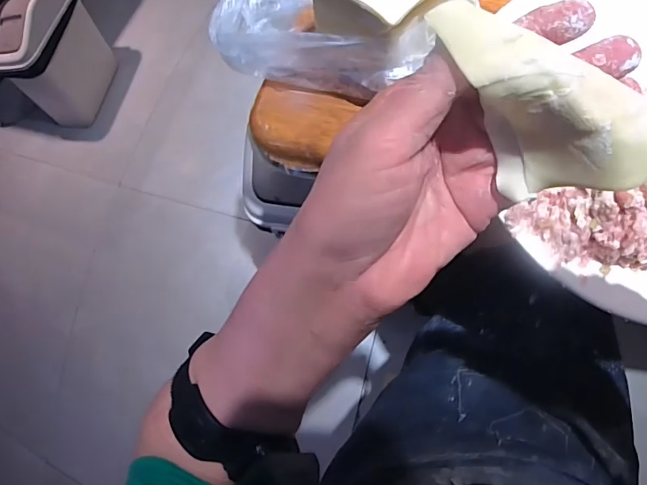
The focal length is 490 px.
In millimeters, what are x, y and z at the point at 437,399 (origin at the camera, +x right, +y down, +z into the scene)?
(106, 155, 454)

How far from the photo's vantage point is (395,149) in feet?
0.51

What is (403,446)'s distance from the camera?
0.39 m

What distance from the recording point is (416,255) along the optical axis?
0.19 metres

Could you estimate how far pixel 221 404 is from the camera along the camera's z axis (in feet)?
0.77

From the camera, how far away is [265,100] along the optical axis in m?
0.41

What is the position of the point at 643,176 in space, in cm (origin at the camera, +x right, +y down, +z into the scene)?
(11.1, -2.4, 14.4)

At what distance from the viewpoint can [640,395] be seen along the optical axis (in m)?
0.93

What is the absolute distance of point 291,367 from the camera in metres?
0.21

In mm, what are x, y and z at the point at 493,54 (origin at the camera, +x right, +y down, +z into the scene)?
(51, -59, 139)

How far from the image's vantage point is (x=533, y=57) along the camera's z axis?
135mm

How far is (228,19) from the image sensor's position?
450 mm
